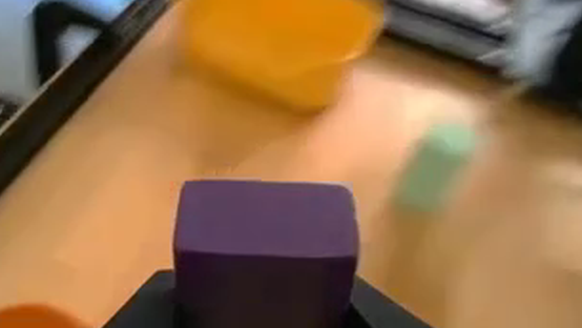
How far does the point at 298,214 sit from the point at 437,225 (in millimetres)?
367

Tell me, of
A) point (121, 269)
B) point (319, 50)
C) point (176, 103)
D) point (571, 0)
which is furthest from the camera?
point (571, 0)

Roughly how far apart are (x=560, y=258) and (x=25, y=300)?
1.149ft

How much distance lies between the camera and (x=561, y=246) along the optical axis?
45.2 cm

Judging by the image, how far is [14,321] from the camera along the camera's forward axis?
26.6 cm

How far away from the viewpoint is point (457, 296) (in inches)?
15.88

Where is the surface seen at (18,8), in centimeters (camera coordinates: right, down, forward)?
(-89.4, -51.0, 193.6)

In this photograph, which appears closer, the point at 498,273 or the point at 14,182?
the point at 14,182

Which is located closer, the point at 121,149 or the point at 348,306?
the point at 348,306

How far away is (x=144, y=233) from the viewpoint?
0.381 meters

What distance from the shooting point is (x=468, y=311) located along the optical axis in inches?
15.64

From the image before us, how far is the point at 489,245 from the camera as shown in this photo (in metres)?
0.440

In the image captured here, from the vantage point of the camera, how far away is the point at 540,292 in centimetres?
42.1

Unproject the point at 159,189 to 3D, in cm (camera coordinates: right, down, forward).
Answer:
(-9.0, 1.7, 40.8)

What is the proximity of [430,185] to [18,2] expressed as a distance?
190.5cm

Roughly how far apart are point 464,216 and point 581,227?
86 mm

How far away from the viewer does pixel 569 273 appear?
1.436 ft

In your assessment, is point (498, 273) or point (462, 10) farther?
point (462, 10)

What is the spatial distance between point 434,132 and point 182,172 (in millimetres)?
168

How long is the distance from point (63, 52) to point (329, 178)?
22.9cm

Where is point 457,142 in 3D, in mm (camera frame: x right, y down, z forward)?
(103, -13, 410)

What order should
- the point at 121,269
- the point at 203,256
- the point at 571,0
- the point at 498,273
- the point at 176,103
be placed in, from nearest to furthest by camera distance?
the point at 203,256 → the point at 121,269 → the point at 498,273 → the point at 176,103 → the point at 571,0

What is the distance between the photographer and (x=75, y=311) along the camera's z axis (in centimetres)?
33.2
